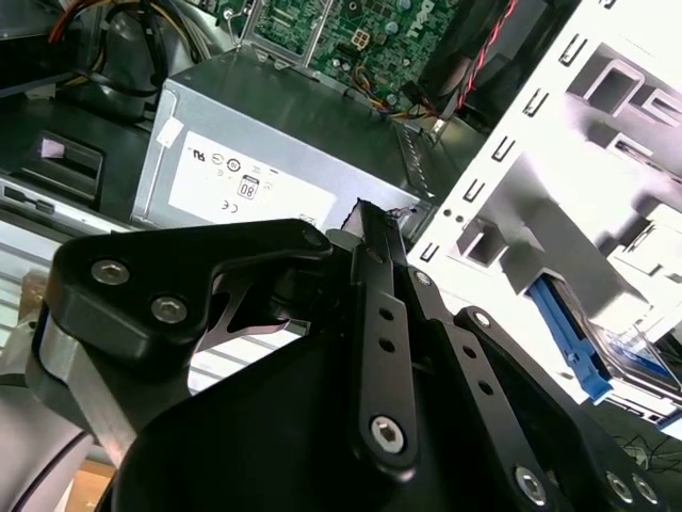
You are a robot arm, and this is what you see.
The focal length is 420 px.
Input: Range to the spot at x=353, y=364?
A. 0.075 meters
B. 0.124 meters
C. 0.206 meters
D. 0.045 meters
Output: A
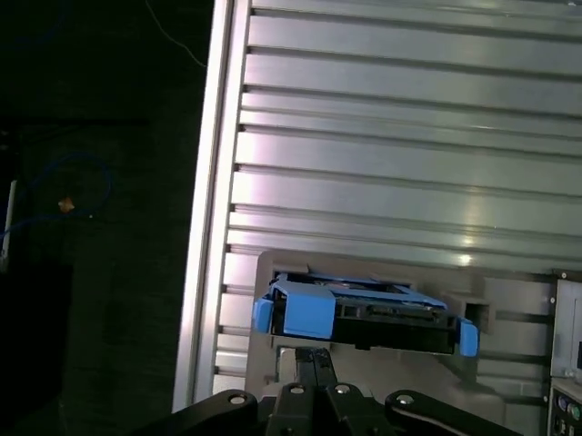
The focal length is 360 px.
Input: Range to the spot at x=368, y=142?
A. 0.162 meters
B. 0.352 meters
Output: B
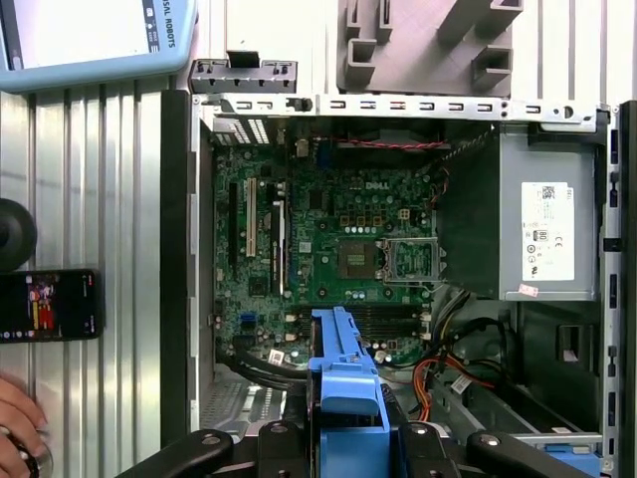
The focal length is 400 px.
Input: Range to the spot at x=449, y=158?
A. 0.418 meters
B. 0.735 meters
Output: A
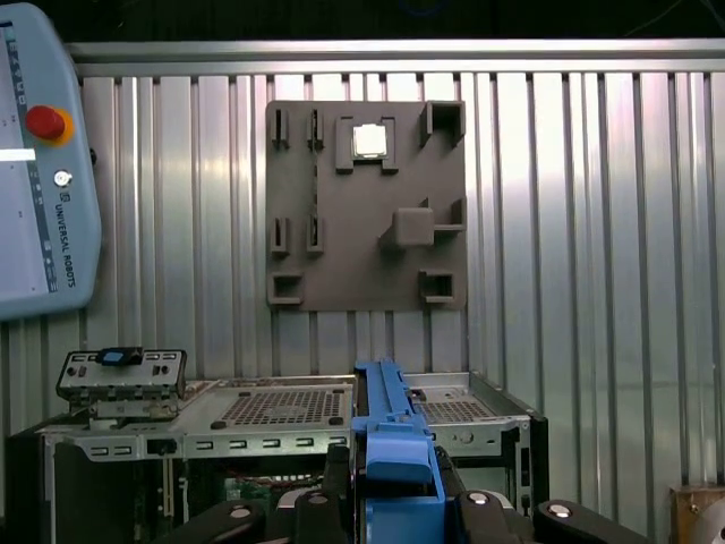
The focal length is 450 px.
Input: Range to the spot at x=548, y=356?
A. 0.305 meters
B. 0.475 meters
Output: B
